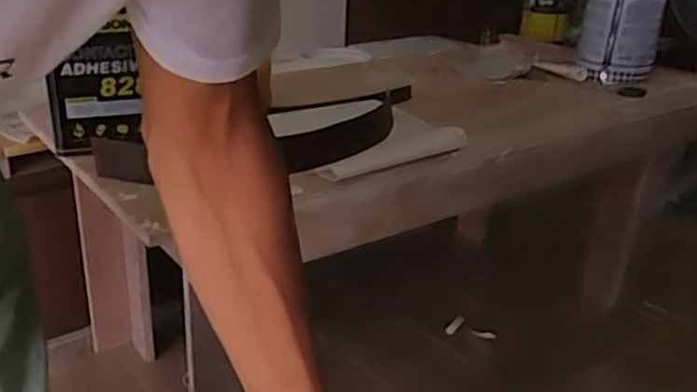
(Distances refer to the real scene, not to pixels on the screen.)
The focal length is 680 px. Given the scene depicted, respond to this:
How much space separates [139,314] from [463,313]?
2.411 ft

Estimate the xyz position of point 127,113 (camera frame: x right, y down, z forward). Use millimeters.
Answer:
(-322, -120, 973)

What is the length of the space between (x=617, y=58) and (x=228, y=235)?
1323mm

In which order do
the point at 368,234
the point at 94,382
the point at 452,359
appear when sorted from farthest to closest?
the point at 452,359, the point at 94,382, the point at 368,234

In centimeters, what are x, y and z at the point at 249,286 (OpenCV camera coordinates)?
(-5.9, 5.4, 40.1)

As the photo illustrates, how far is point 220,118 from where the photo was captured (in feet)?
1.224

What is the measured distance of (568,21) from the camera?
2325 mm

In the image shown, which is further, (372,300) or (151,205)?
(372,300)

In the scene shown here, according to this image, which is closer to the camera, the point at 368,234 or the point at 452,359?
the point at 368,234

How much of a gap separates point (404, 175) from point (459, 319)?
62.9 cm

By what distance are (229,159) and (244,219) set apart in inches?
1.44

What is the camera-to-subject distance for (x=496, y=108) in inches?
55.46

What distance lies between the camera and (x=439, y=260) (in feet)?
5.629

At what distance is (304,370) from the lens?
41.6cm

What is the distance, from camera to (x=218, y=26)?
31.3 cm

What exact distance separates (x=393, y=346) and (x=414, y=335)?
0.189 feet

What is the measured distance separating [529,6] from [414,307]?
132.3 centimetres

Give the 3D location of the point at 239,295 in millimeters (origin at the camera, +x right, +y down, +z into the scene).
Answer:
(-66, 60, 407)

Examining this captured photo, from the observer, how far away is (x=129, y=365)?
1.361m

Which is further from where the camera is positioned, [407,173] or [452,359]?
[452,359]

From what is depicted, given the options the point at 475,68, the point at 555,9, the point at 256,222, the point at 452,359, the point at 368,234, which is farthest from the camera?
the point at 555,9

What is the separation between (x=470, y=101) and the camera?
144.5cm

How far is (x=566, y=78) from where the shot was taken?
1.584 metres
